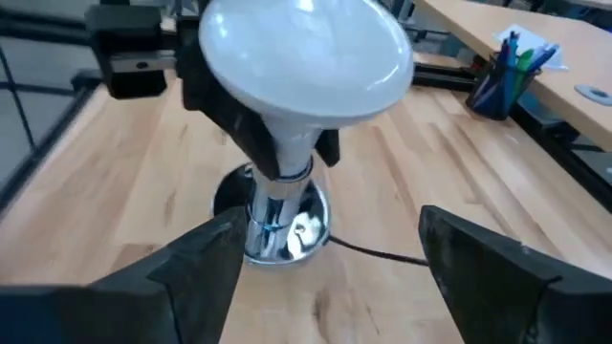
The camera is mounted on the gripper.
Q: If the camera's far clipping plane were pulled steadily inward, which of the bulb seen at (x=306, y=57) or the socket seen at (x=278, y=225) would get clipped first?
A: the socket
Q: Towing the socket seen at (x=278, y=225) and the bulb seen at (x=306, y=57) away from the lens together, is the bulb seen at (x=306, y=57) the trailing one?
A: yes
